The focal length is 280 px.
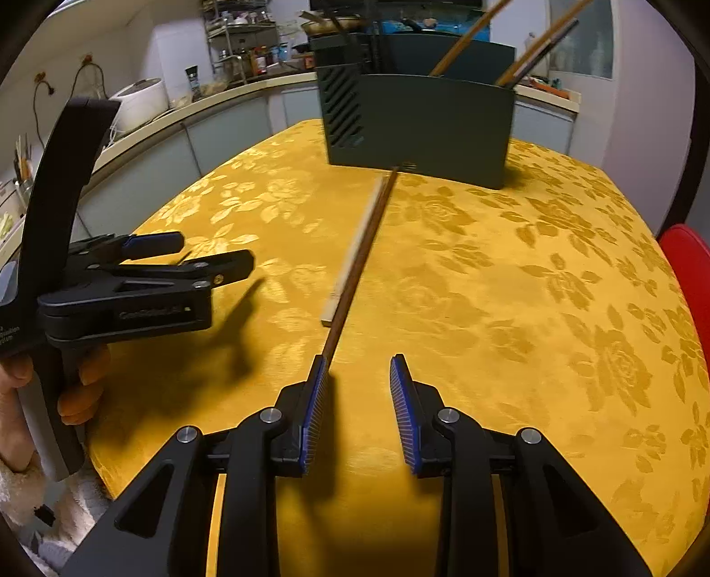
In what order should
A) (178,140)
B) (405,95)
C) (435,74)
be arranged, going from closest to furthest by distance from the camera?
1. (435,74)
2. (405,95)
3. (178,140)

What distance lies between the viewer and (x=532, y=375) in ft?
0.39

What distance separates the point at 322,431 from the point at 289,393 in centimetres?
3.4

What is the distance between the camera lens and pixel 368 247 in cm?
19.8

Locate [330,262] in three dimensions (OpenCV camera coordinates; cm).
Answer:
(-1.7, -1.8, 19.1)

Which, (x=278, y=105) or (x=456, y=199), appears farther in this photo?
(x=278, y=105)

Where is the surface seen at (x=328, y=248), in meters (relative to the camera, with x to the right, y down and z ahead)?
(-0.019, -0.029, 0.202)

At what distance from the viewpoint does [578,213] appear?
0.23m

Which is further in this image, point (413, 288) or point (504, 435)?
point (413, 288)

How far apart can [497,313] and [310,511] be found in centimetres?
14.5

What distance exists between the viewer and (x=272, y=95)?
3.027ft

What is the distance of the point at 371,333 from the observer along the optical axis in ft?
0.49

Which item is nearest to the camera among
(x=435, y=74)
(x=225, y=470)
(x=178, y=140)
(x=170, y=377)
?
(x=225, y=470)

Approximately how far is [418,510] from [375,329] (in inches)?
3.77

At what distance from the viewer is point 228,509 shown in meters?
0.04

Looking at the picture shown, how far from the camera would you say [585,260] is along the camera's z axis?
0.18 m

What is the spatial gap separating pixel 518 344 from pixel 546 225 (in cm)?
14.8

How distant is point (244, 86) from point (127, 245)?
100.3 cm

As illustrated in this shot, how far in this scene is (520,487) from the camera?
50 mm

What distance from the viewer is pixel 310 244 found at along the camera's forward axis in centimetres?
20.7

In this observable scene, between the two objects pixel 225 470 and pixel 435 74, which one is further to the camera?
pixel 435 74

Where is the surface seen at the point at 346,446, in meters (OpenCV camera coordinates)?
(-0.004, 0.069, 0.107)

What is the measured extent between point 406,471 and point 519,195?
0.930 ft
